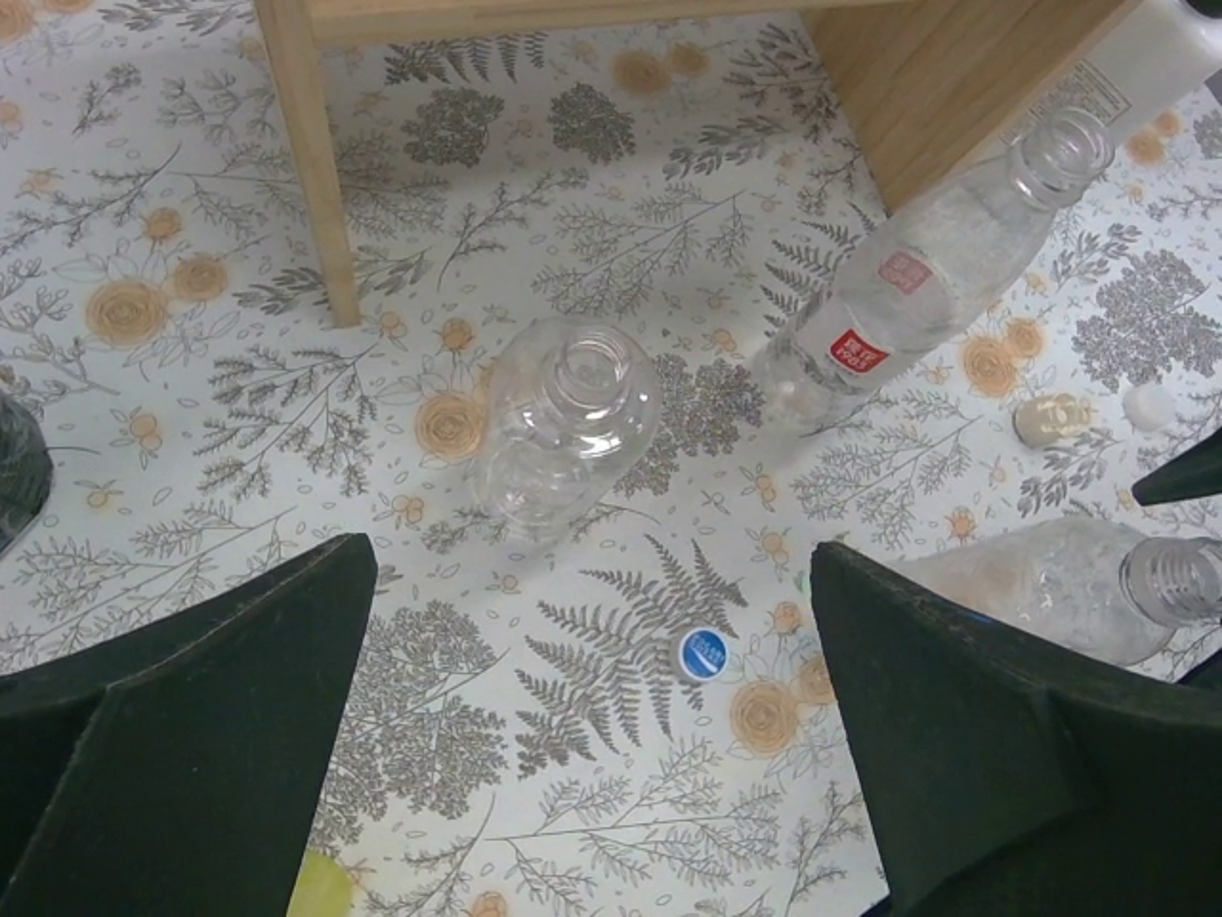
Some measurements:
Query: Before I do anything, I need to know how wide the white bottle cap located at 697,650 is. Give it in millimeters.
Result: Around 29 millimetres.
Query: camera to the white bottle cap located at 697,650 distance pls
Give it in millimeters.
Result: Around 401 millimetres.
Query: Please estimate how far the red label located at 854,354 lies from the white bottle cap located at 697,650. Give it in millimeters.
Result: Around 174 millimetres.
